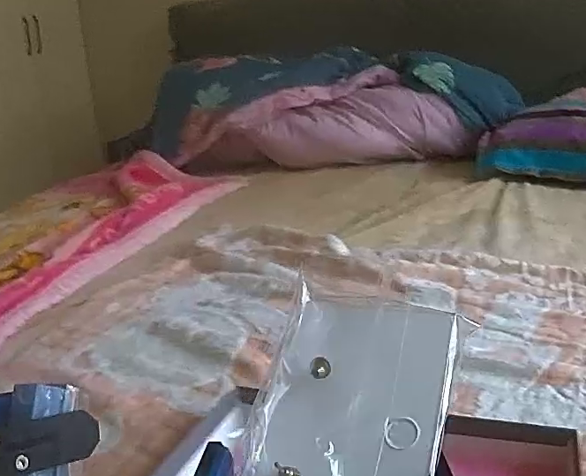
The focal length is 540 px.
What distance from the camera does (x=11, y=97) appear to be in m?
2.45

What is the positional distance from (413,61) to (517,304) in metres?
0.93

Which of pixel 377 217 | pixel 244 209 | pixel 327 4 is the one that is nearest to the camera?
pixel 377 217

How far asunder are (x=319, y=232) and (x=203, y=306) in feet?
1.06

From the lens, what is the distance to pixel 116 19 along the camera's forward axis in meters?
2.71

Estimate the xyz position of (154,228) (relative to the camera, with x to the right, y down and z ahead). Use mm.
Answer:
(-282, -25, 1088)

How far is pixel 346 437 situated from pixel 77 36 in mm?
3198

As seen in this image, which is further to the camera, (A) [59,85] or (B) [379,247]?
(A) [59,85]

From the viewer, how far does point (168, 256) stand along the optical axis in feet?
3.10

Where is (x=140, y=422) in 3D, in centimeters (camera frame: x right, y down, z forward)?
(-15.1, 17.5, 49.2)

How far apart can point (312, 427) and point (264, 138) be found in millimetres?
1354

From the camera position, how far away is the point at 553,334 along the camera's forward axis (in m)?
0.56

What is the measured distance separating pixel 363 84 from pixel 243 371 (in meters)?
1.07

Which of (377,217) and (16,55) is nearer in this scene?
(377,217)

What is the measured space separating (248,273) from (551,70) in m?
1.55

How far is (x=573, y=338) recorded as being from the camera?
0.55m

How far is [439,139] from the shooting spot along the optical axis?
1.34m

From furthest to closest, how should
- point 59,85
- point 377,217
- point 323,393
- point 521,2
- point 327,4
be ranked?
point 59,85 > point 327,4 > point 521,2 > point 377,217 > point 323,393

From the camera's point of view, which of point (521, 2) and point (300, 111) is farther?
point (521, 2)

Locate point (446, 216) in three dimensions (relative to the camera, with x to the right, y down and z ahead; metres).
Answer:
(0.281, -0.043, 0.976)

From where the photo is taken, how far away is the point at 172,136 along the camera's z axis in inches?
59.15

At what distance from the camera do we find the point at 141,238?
104.7 cm

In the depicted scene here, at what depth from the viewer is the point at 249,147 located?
1.46 meters
